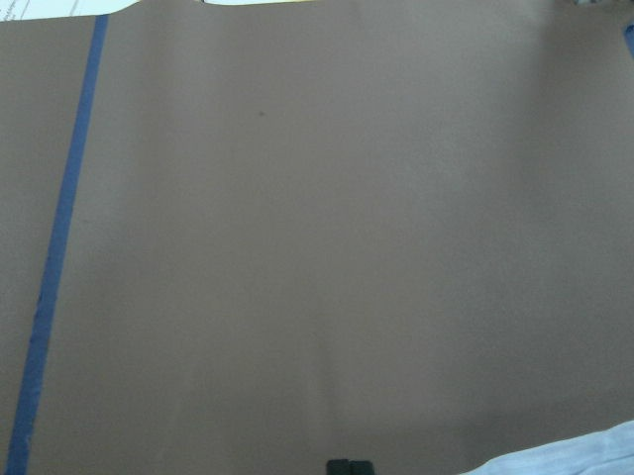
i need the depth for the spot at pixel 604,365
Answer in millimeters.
About 232 mm
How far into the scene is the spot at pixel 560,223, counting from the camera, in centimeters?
About 27.2 cm
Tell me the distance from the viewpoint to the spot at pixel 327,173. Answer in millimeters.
About 290 mm
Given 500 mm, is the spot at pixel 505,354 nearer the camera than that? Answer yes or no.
Yes
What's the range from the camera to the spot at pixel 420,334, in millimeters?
About 240 mm
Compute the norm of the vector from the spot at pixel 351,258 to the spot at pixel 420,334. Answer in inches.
About 2.2 in
